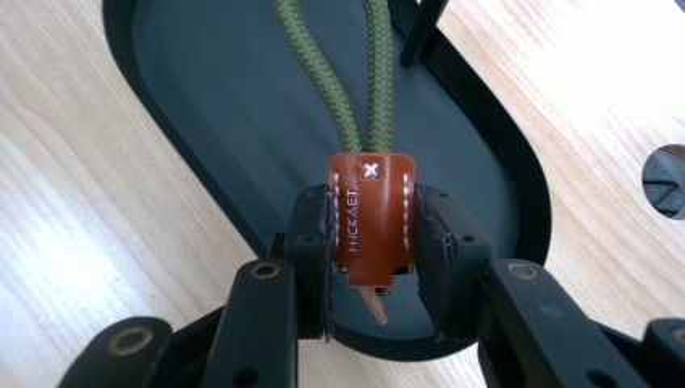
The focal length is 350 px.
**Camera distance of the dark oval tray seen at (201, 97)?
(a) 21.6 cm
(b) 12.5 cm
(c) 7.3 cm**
a

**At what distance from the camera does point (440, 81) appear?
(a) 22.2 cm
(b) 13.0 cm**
a

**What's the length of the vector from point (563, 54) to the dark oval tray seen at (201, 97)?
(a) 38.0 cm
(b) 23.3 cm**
b

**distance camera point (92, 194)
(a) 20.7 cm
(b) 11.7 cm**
a

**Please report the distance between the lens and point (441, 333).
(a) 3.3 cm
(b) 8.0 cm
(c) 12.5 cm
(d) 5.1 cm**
b

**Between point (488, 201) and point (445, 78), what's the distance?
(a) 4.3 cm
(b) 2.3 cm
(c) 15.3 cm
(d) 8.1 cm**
d

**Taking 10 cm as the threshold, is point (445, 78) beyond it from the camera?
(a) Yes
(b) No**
a

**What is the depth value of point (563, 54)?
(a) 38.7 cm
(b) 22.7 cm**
b

